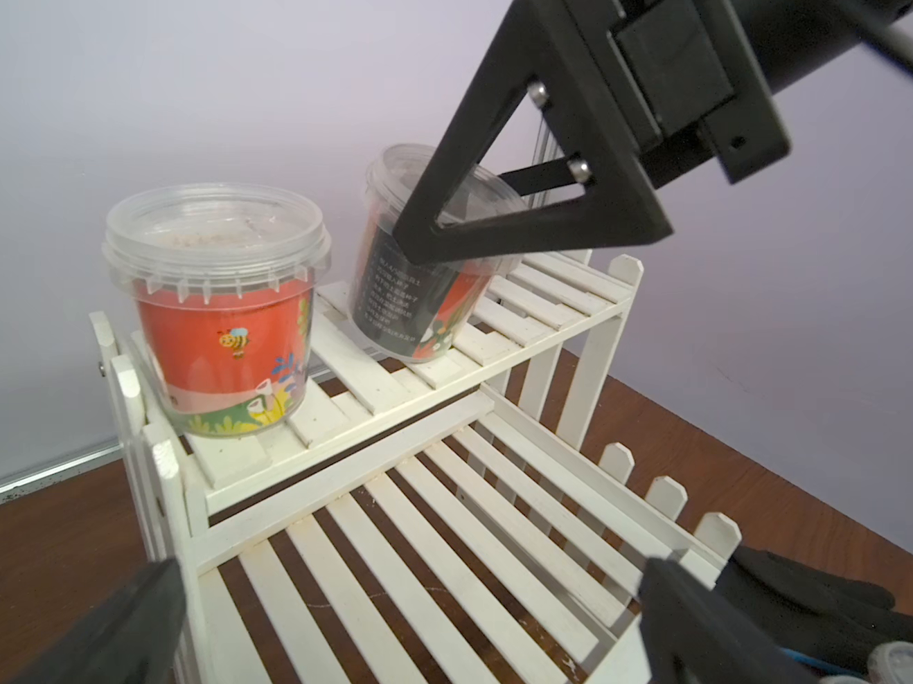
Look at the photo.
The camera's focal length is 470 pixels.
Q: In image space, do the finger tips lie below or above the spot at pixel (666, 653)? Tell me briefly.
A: The finger tips appear above the spot at pixel (666, 653) in the shot.
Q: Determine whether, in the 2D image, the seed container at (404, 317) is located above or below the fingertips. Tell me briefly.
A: The seed container at (404, 317) appears above the fingertips in the 2D image.
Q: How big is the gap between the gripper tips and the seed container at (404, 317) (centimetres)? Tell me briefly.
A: 10.3 cm, roughly.
